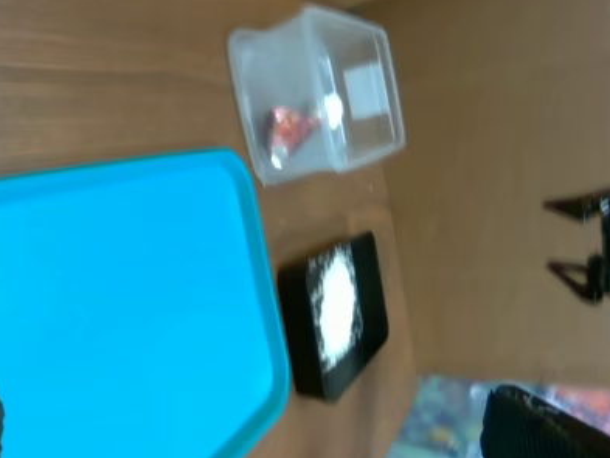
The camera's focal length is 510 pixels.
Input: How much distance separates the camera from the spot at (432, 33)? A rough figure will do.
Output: 99 centimeters
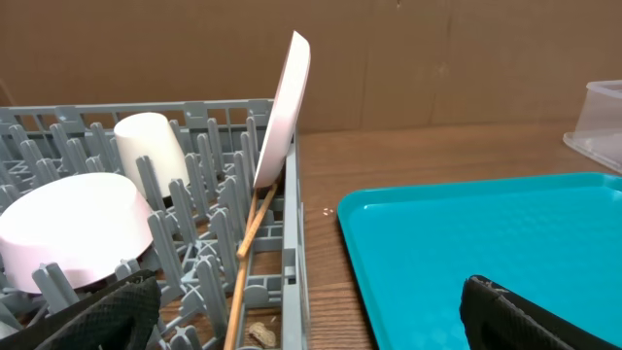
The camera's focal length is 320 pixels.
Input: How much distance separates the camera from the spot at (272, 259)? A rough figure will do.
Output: 33 centimeters
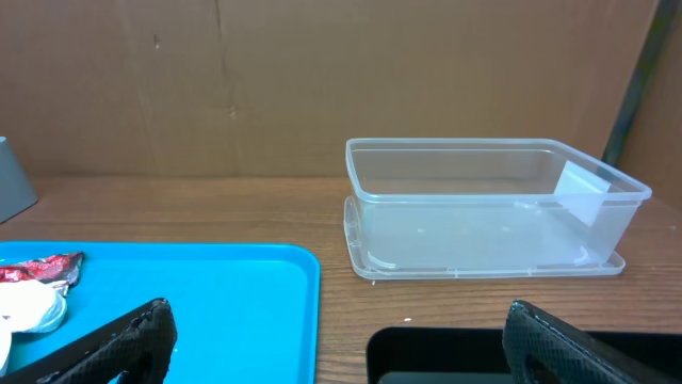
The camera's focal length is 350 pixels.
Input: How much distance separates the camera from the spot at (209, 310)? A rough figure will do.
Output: 34 centimeters
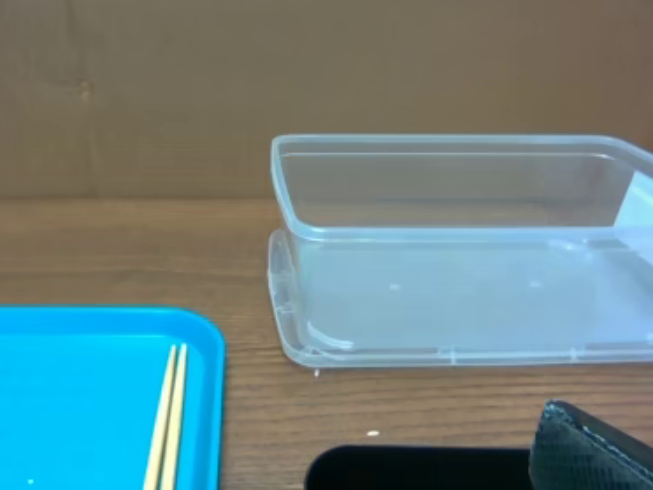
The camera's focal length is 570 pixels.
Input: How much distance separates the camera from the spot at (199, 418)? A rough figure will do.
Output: 34 centimeters
